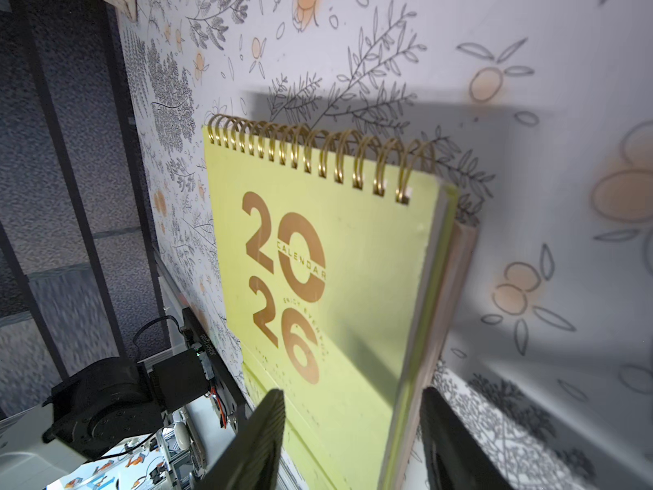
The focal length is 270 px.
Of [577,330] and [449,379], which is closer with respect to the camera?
[577,330]

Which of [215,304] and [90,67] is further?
[90,67]

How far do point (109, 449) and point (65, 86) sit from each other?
46.3 centimetres

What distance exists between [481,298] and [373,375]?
0.044 m

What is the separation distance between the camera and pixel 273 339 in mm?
157

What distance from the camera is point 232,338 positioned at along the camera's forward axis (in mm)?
307

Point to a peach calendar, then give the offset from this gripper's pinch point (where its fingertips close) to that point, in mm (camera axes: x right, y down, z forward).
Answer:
(449, 322), offset (37, -25, 3)

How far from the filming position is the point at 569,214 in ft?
0.214

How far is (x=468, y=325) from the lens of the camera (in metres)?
0.093

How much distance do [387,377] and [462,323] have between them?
32 millimetres

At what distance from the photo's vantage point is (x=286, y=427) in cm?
18.2

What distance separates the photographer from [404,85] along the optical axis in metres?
0.093

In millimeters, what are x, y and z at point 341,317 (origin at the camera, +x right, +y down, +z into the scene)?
(6, 25, 102)

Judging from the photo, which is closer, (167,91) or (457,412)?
(457,412)

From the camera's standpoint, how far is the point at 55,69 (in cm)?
42.5

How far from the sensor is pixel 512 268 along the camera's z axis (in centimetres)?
7.8

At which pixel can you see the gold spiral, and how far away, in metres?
(322, 166), 0.091 metres

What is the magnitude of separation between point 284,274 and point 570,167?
107 mm

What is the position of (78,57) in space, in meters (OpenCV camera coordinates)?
(-0.360, -0.255, 0.435)
